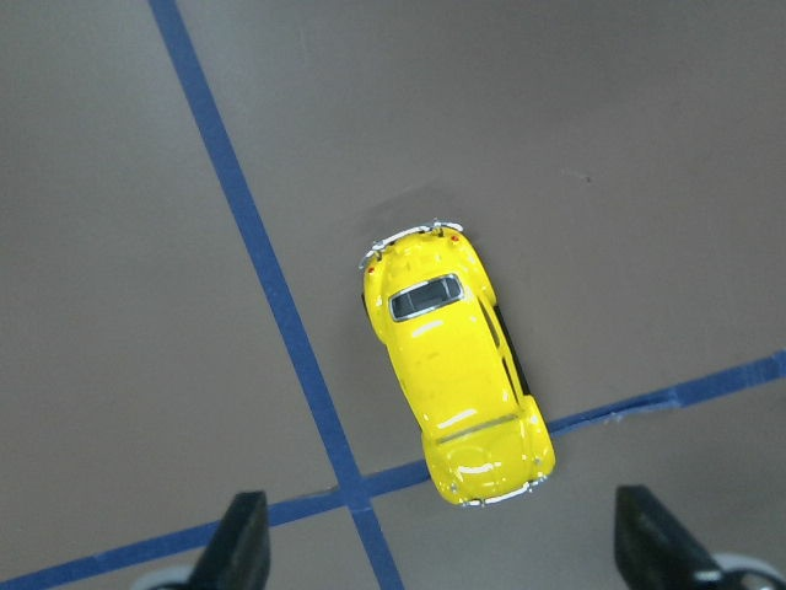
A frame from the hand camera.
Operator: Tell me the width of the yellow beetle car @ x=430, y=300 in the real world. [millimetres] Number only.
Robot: 42
